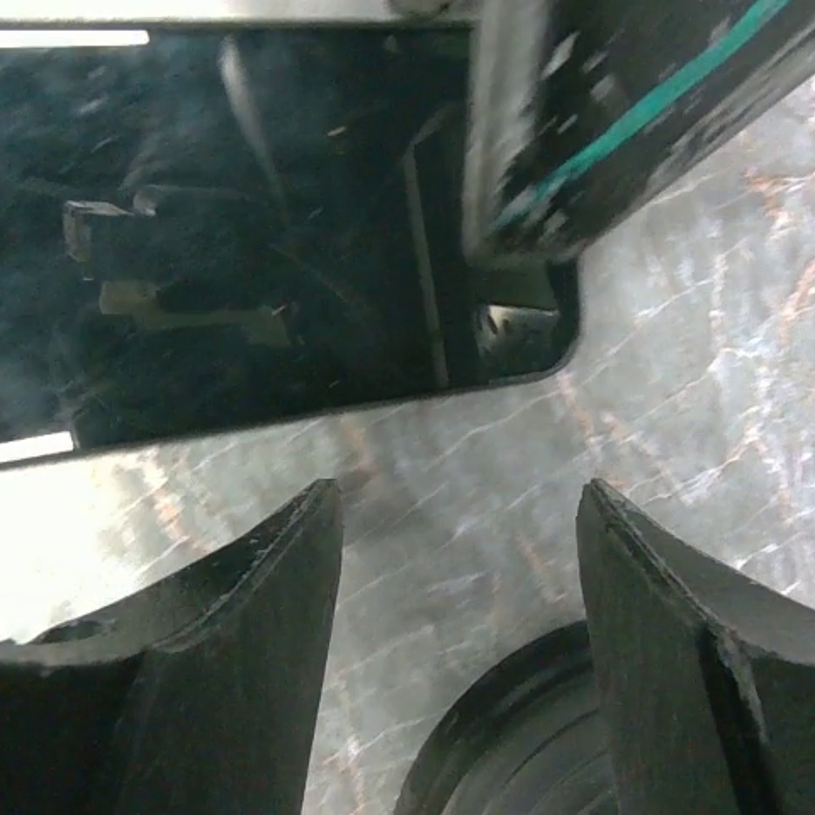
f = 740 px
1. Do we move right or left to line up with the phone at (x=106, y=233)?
Left
